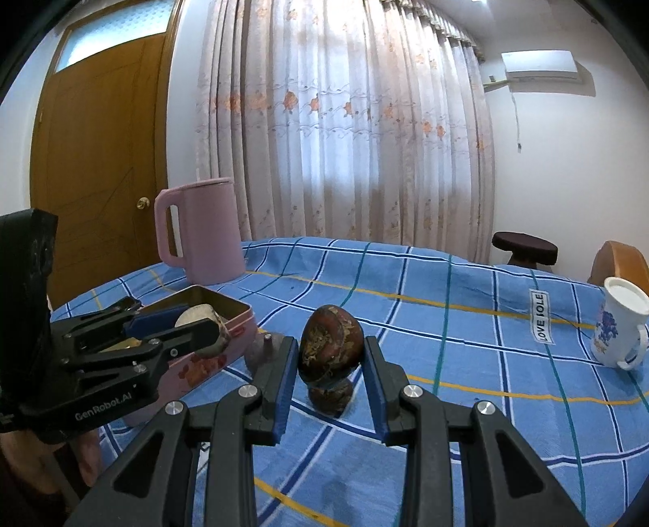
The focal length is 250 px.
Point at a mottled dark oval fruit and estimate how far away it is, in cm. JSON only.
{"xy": [332, 335], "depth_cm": 11.1}
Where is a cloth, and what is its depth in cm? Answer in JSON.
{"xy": [345, 118], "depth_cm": 112.5}
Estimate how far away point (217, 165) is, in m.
0.909
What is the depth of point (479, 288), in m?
0.323
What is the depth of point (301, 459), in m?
0.148
